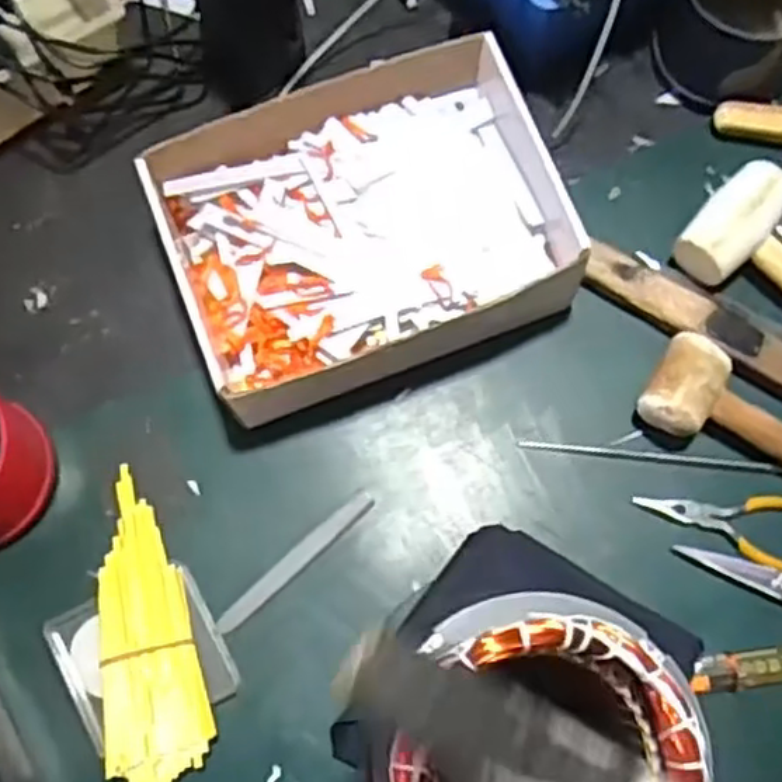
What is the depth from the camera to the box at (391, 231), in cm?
59.8
